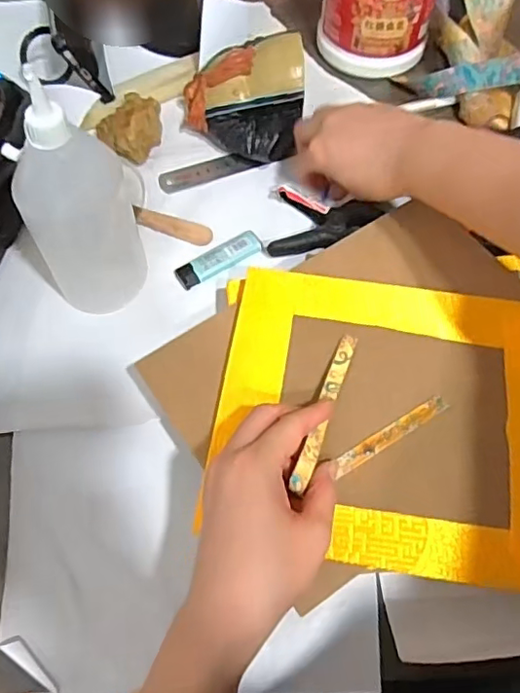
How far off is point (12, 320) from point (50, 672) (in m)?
0.270

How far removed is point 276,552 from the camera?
0.954 ft

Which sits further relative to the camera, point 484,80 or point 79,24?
point 79,24

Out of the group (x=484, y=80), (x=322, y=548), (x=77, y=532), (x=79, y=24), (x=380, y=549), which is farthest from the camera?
(x=79, y=24)

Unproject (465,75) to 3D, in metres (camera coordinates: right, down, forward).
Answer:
(0.197, -0.260, 0.563)

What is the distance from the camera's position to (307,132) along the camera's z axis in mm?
475

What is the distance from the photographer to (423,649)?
347 millimetres

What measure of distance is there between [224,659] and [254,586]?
0.038 metres

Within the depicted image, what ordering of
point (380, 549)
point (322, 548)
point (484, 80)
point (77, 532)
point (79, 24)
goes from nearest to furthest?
1. point (322, 548)
2. point (380, 549)
3. point (77, 532)
4. point (484, 80)
5. point (79, 24)

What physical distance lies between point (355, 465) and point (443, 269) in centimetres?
17.9

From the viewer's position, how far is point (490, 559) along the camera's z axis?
344 mm

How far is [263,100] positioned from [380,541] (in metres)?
0.391

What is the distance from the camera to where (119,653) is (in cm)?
35.9

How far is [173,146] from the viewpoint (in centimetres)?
56.5

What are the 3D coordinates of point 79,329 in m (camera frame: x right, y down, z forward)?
(-0.152, -0.014, 0.473)

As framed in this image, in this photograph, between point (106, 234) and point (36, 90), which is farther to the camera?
point (106, 234)

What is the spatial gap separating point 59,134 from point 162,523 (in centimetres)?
26.6

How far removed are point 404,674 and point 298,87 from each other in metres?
0.472

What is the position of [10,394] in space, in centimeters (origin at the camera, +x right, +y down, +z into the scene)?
(-19.6, 3.8, 43.9)

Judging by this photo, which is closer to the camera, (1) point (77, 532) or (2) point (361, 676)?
(2) point (361, 676)

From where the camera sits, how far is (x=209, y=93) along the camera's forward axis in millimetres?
536

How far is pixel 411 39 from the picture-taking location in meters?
0.580

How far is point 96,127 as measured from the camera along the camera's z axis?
0.552m
